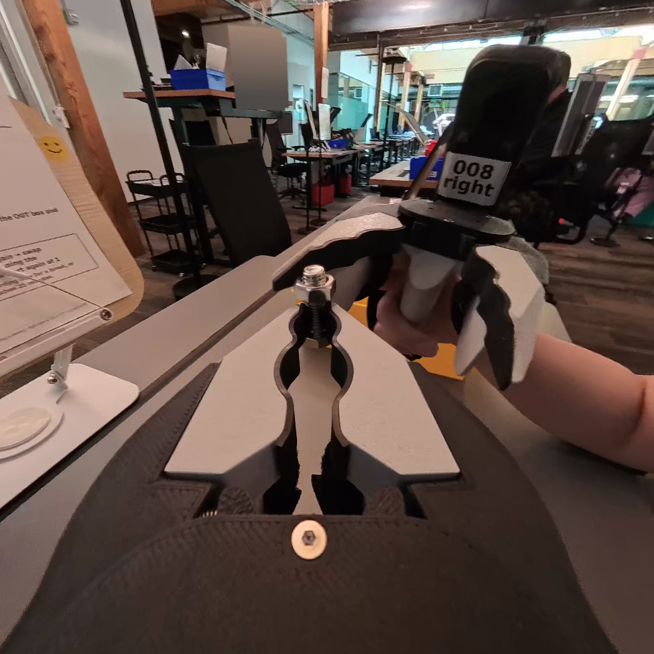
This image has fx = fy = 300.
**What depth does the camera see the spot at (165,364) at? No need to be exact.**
47 centimeters

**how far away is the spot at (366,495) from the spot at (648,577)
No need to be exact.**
36 centimeters

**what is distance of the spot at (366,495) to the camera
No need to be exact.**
7 centimeters

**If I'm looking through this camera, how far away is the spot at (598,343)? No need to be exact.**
176 centimeters

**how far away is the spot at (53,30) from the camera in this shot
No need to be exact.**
194 centimeters

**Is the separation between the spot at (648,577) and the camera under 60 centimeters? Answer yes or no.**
yes

